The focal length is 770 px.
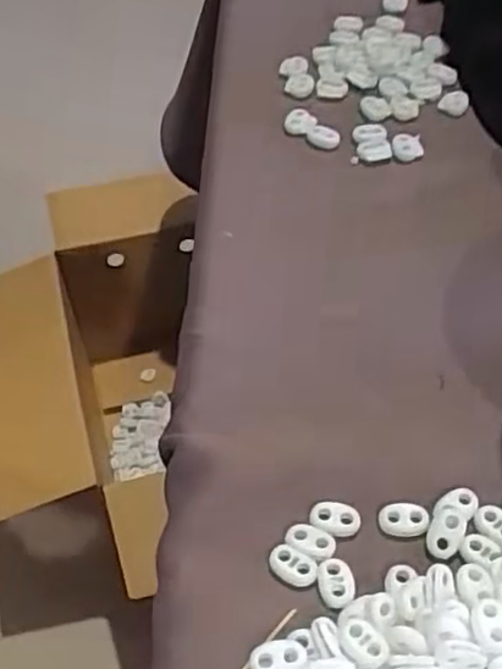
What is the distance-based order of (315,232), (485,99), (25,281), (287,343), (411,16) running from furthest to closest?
(25,281)
(411,16)
(485,99)
(315,232)
(287,343)

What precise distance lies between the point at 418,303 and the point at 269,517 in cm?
15.8

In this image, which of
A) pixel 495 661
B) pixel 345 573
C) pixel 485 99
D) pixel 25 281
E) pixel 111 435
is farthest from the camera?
pixel 111 435

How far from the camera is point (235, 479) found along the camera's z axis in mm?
347

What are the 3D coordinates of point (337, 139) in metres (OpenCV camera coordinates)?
(0.056, -0.122, 0.515)

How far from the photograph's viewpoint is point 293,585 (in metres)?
0.317

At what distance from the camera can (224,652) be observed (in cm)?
29.7

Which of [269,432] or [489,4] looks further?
[489,4]

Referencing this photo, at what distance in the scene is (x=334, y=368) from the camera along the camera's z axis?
0.399 meters

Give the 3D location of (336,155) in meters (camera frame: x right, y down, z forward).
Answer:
(0.055, -0.112, 0.515)

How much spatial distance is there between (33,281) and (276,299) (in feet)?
1.616

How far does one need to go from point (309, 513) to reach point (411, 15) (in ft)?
1.398

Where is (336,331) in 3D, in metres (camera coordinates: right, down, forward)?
(0.046, -0.001, 0.419)

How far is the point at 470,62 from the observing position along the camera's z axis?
0.532 m

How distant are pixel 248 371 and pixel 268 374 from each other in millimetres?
10

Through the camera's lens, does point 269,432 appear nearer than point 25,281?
Yes

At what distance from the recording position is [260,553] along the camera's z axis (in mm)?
327

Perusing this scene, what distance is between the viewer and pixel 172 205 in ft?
3.131

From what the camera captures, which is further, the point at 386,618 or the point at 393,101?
the point at 393,101

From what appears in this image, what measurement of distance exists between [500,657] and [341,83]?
0.406m

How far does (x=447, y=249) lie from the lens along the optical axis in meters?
0.451

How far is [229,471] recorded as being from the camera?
0.350 meters

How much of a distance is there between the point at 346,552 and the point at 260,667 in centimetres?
6.8
